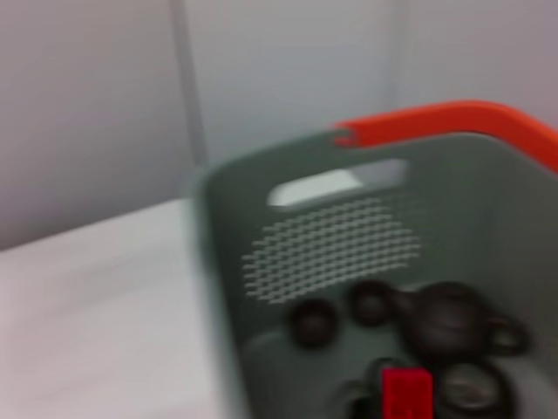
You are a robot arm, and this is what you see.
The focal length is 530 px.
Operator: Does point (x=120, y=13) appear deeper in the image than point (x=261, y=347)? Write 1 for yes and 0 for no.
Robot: 1
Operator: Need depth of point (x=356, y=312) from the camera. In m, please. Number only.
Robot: 0.48
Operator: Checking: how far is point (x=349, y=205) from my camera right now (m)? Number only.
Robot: 0.46
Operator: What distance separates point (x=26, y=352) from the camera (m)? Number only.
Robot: 0.49
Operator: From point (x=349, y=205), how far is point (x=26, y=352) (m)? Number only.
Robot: 0.33
